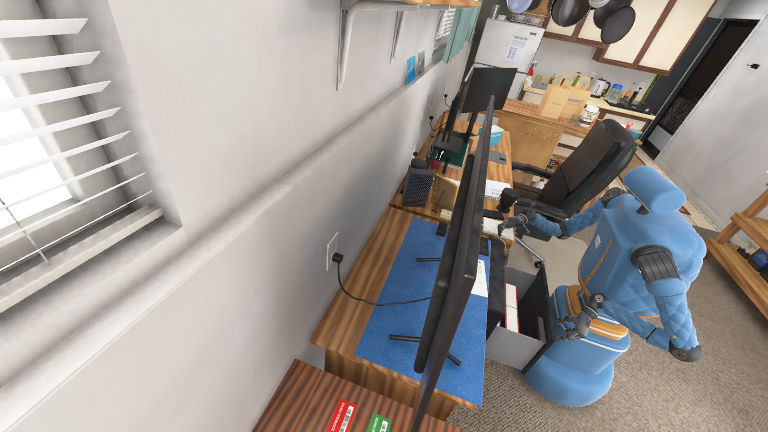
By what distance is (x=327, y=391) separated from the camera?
33.83 inches

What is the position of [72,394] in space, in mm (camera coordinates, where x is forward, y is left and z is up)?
(291, 300, -172)

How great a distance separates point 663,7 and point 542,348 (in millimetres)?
4342

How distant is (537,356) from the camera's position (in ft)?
4.297

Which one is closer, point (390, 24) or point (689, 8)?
point (390, 24)

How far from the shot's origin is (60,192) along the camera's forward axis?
76.9 cm

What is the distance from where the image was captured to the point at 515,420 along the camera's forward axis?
62.26 inches

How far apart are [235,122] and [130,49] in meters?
0.160

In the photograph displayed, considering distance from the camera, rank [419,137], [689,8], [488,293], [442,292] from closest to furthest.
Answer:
[442,292] < [488,293] < [419,137] < [689,8]

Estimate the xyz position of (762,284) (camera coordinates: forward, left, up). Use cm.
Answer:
(249.5, -312.4, -56.5)

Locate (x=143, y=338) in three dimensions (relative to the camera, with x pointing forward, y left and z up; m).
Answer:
(0.352, 0.280, -0.143)

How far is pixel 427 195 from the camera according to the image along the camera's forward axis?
1646 millimetres

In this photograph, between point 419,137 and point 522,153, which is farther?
point 522,153

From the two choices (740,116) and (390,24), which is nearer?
(390,24)

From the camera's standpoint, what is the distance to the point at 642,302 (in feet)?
4.142

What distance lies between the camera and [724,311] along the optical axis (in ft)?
8.087

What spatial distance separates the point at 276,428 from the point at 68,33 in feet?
2.845

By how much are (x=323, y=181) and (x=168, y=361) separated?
17.42 inches

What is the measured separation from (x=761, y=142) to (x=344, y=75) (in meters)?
5.120

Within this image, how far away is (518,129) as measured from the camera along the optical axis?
2.958 m

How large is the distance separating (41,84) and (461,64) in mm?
4021

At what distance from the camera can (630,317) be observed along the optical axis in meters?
1.243

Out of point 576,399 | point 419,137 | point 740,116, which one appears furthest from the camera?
point 740,116
